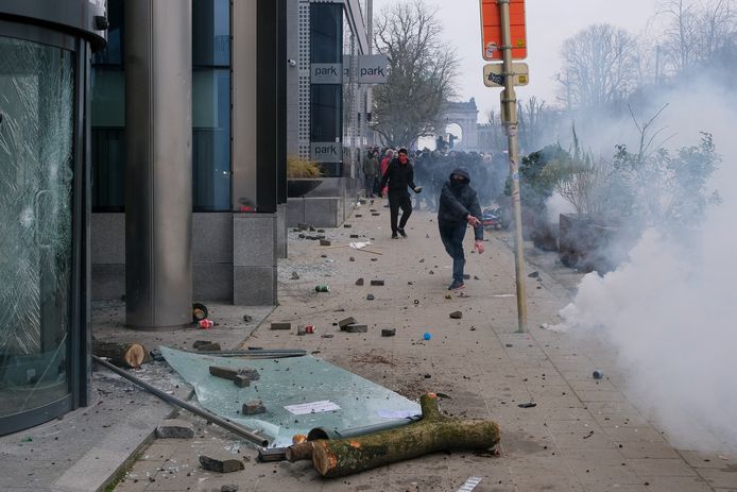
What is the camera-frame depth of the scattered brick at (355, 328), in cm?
1013.3
